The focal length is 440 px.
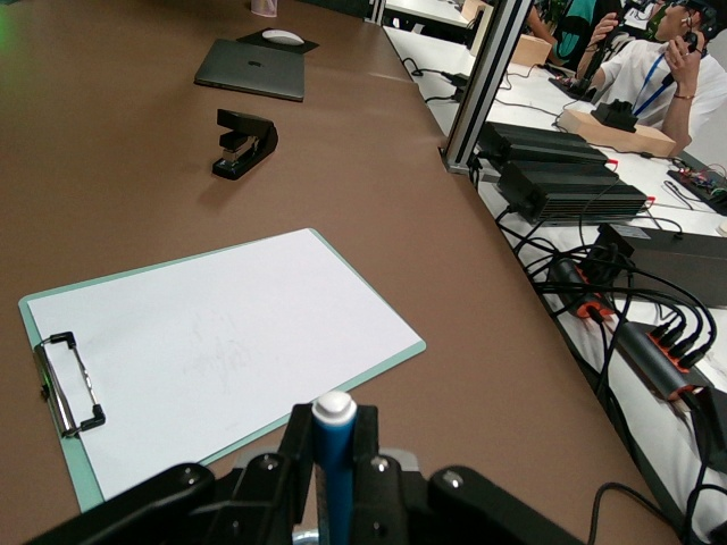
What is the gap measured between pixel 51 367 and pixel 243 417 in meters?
0.152

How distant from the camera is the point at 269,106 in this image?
2.776ft

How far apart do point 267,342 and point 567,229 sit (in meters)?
0.555

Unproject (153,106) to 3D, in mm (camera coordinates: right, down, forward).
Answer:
(-357, -283, 733)

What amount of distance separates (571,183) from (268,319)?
0.592 meters

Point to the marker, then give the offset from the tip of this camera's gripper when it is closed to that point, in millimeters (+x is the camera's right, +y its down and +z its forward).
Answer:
[335, 466], offset (1, 4, -19)

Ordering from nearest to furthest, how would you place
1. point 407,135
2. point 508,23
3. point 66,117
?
1. point 66,117
2. point 508,23
3. point 407,135

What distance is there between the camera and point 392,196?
0.677 meters

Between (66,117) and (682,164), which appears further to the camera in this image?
(682,164)

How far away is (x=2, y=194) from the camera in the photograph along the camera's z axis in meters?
0.483

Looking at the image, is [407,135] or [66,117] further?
[407,135]

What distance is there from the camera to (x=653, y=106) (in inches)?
55.44

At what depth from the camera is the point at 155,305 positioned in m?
0.409

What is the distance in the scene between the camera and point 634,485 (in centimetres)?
38.1

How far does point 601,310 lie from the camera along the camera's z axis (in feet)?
1.829

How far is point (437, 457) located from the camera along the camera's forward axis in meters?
0.360

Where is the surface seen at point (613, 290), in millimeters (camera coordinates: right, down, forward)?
(287, 18, 505)

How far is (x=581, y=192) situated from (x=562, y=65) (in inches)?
64.10
